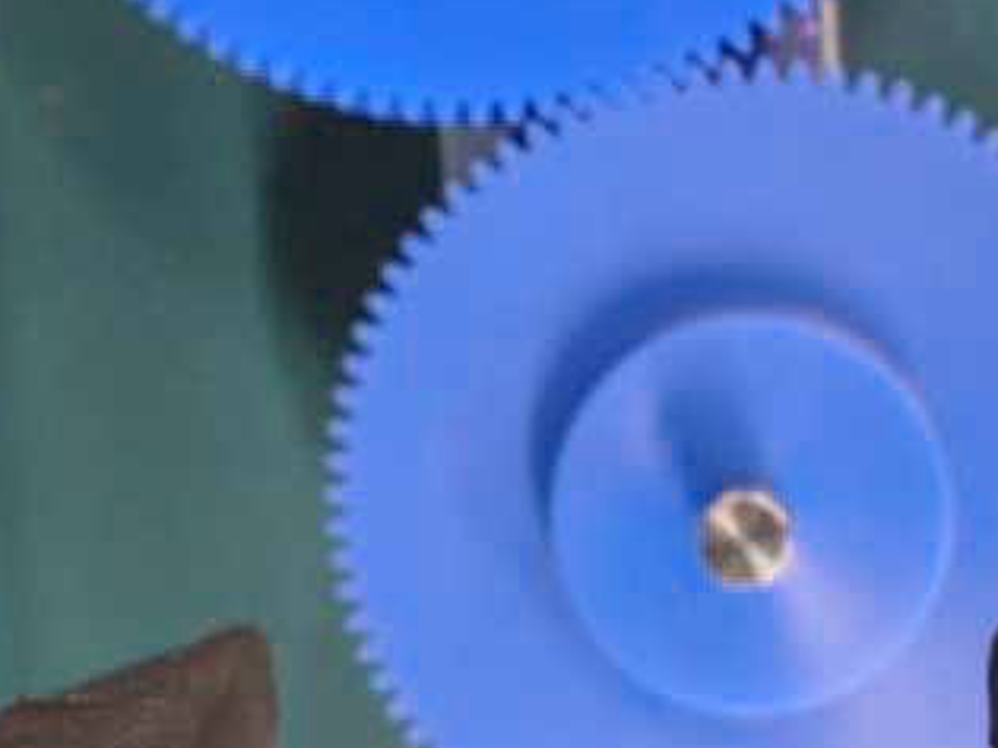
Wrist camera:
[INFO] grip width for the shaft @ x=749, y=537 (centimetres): 1.2
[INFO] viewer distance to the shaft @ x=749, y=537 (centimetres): 25.6
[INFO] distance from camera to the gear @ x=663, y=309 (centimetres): 27.8
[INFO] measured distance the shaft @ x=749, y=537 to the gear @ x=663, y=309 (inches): 1.6
